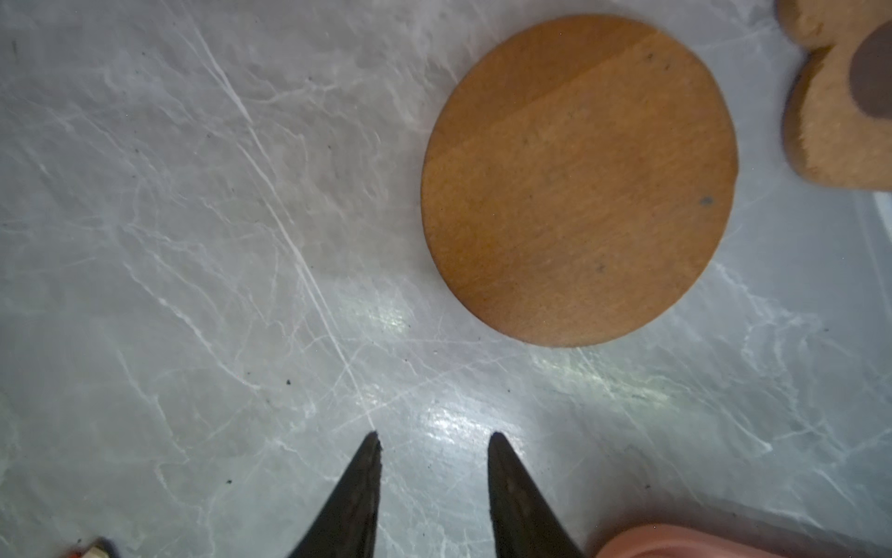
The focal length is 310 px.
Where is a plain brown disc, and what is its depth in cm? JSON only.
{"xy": [579, 184], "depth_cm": 11.4}
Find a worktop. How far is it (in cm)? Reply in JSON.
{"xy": [193, 242], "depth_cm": 14.4}
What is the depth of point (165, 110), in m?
0.134
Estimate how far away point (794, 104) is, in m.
0.107
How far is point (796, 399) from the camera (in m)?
0.128
